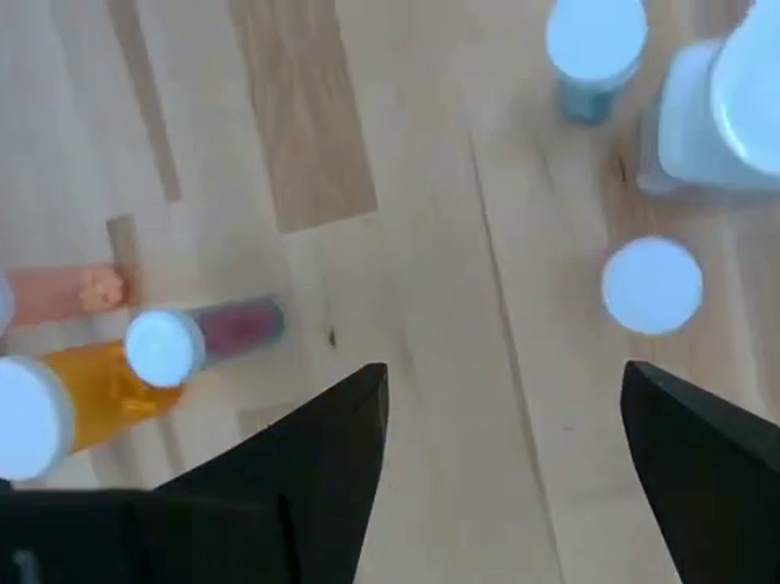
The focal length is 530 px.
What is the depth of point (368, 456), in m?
0.090
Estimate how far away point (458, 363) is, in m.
0.220
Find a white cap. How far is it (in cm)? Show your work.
Position in the image: (653, 275)
Opposite edges: (617, 320), (687, 250)
Apparent span = sqrt((687 - 617)^2 + (320 - 250)^2) = 99 px
True span: about 2.6 cm
Distance from the camera = focal length * true span / apparent span = 530 * 2.6 / 99 = 13.9 cm
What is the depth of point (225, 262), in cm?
23.7
